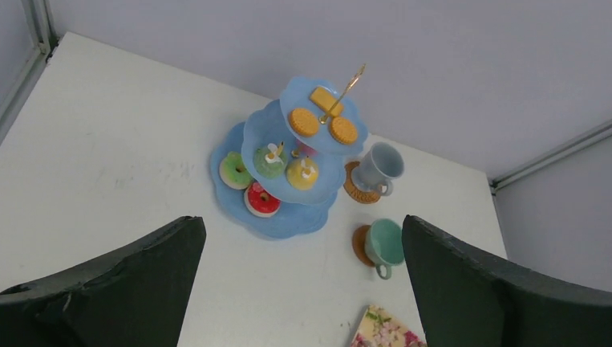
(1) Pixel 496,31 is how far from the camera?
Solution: 62.6 centimeters
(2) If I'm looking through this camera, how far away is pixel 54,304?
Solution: 6.3 centimeters
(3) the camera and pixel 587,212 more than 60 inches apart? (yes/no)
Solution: no
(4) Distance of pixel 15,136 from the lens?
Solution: 54.1 centimeters
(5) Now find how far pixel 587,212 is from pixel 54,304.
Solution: 105.2 centimeters
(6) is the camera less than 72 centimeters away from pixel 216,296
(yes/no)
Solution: yes
